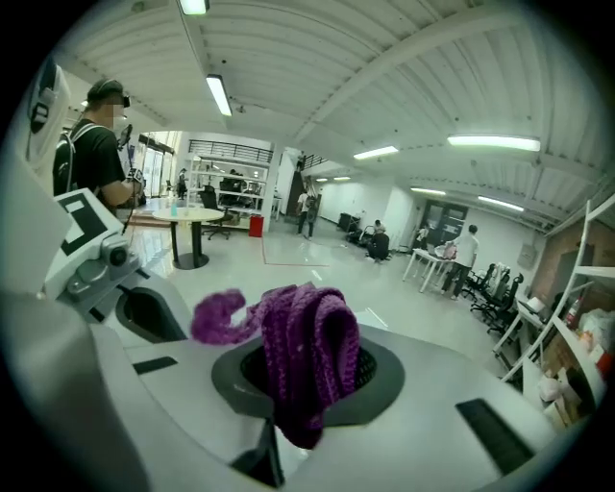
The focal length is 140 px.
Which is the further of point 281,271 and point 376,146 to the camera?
point 376,146

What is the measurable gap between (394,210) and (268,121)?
4773 millimetres

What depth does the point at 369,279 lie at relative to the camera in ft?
9.14

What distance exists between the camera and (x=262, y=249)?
3.07 metres

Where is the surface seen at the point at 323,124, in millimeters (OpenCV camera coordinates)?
(259, -2672, 2567)

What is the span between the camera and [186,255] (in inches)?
81.35

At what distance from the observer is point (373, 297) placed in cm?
220.9

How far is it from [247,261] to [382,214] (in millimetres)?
4460

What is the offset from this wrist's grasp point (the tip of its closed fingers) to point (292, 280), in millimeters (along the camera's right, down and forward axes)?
(-287, 453, 2133)

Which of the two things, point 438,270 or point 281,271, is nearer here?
point 281,271

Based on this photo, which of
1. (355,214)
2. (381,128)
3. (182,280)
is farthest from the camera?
(355,214)

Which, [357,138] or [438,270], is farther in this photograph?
[438,270]

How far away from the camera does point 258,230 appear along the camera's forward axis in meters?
3.69

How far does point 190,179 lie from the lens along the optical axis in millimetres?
2859

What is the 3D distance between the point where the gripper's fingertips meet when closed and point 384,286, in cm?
296.4

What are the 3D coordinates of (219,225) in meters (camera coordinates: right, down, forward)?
(-2.421, -0.601, 3.433)

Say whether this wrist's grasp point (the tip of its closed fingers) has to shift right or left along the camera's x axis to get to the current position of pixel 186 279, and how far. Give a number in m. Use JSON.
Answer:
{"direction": "left", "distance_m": 1.702}

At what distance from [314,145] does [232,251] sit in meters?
3.73

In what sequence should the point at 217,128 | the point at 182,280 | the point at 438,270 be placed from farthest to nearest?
1. the point at 438,270
2. the point at 217,128
3. the point at 182,280

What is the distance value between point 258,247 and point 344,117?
3.21 meters

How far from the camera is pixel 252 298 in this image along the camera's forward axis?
1668 millimetres

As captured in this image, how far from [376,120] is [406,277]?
3.49 m

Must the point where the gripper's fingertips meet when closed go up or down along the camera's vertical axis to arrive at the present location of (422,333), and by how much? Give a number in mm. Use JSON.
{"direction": "down", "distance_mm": 1115}

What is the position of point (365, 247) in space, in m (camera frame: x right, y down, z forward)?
(1.911, -0.022, 4.921)

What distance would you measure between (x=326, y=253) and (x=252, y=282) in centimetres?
211.8

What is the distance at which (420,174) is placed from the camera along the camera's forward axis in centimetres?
365.1

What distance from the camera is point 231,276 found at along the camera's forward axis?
1.97m
